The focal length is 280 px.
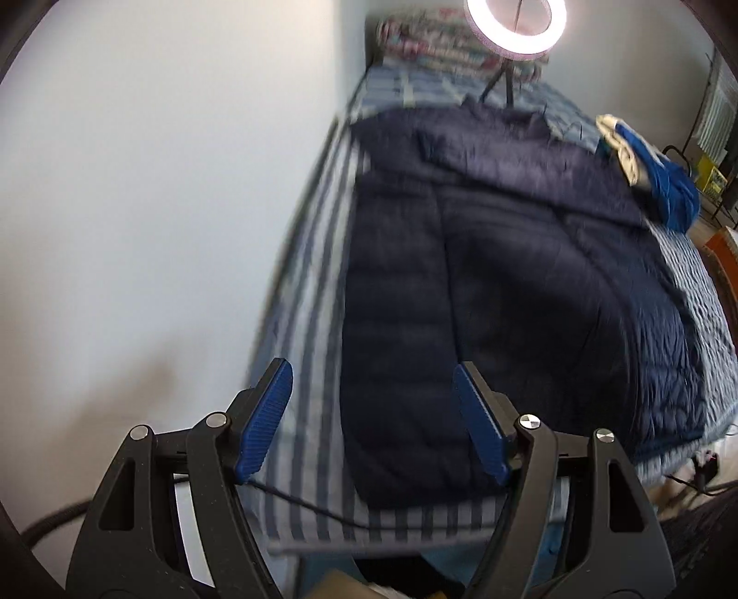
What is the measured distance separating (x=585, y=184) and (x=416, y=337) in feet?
1.505

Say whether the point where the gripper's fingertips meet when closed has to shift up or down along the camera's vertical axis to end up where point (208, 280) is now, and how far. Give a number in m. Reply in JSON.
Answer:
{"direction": "up", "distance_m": 0.043}

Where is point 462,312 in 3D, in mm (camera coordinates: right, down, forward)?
(88, 20, 258)

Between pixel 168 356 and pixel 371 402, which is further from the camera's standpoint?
pixel 371 402

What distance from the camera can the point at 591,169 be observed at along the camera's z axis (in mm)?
418

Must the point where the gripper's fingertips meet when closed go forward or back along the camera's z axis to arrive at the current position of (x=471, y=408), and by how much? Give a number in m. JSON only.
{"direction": "back", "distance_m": 0.041}

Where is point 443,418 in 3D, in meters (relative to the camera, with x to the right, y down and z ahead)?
(0.060, 0.103, 0.207)

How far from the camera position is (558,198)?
1.167 ft

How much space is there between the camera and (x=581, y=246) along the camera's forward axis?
0.295 m

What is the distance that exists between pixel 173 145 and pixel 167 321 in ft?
0.367

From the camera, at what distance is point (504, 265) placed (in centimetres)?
26.5

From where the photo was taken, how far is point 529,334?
240mm

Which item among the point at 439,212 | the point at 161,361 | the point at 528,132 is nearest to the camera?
the point at 161,361

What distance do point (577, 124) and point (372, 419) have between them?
111.6cm

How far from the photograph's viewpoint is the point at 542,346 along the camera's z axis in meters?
0.233

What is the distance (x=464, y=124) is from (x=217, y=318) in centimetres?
55.0

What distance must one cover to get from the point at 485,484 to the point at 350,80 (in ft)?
2.798

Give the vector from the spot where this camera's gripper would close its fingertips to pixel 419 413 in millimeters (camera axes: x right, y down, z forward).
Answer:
(41, 63, 79)

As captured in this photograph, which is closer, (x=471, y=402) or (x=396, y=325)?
(x=471, y=402)

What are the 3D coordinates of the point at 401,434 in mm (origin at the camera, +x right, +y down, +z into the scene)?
(25, 112, 199)

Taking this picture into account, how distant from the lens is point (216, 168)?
0.588 ft

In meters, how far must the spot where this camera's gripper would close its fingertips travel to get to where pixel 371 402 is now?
0.101

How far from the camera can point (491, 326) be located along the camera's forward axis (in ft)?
0.818

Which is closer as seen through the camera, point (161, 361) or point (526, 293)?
point (161, 361)

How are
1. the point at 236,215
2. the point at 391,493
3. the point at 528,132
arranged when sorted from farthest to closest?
the point at 528,132 → the point at 236,215 → the point at 391,493

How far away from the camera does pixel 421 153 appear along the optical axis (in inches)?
15.86

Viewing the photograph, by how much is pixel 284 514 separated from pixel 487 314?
0.853 ft
